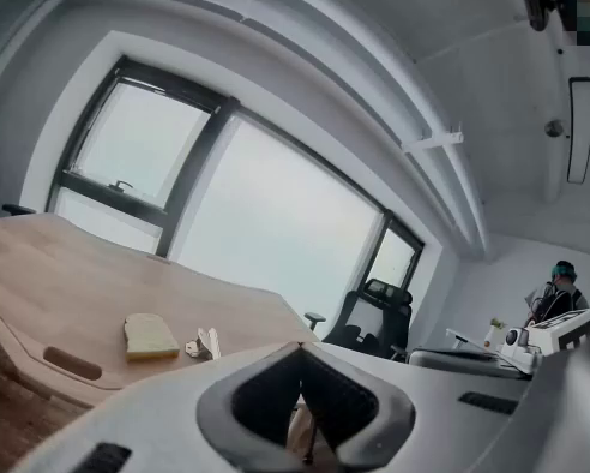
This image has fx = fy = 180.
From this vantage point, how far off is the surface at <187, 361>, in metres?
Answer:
Approx. 0.295 m
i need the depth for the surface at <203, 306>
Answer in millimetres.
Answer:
Approx. 548 mm
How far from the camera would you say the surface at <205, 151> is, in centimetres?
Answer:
Approx. 101.1 cm
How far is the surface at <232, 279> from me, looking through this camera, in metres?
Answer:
Approx. 1.275 m
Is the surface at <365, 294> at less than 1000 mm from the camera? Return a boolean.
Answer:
False
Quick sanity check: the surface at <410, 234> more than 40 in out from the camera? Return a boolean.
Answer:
True
